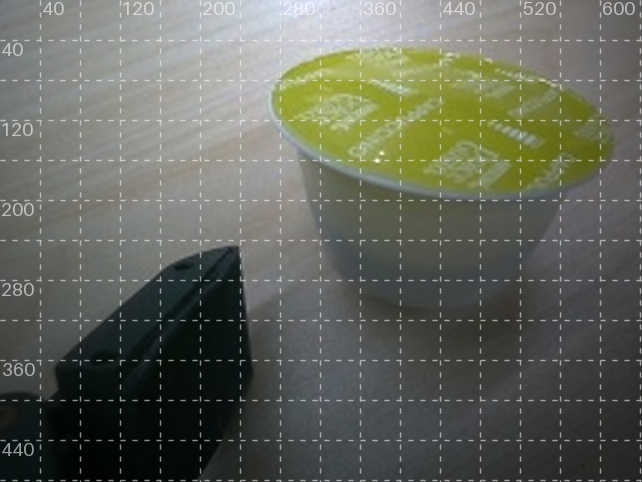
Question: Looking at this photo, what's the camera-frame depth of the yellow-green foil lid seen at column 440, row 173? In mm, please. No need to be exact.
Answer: 73 mm.

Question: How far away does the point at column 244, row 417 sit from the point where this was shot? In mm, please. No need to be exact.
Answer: 102 mm.

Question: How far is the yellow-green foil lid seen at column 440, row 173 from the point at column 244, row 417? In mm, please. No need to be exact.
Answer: 58 mm.

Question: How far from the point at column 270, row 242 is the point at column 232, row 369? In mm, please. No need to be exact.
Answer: 36 mm.

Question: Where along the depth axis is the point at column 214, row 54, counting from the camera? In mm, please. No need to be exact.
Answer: 149 mm.

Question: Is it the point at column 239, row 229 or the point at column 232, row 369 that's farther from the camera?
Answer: The point at column 239, row 229.

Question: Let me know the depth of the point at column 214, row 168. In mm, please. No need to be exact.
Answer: 131 mm.

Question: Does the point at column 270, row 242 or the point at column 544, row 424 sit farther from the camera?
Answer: The point at column 270, row 242.

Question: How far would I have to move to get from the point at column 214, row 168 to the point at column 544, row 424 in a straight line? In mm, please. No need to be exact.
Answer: 89 mm.

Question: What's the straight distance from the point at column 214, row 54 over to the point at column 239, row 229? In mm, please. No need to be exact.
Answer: 54 mm.

